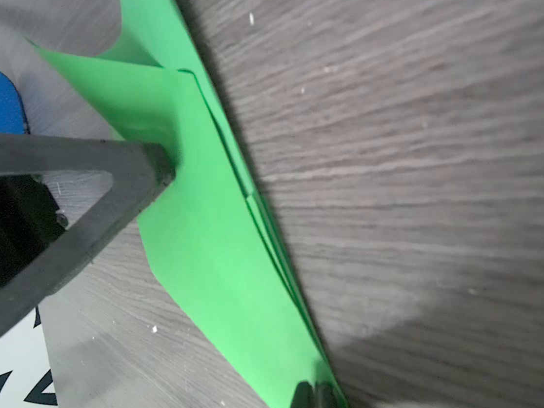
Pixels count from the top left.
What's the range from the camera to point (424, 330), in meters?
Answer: 0.067m.
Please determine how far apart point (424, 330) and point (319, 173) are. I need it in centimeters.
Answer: 4.2cm.
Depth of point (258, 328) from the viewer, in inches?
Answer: 4.4in.
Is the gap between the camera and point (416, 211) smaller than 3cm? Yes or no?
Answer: No.
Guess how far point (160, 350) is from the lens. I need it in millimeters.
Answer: 184mm.
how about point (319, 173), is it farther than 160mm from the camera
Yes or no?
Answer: No.
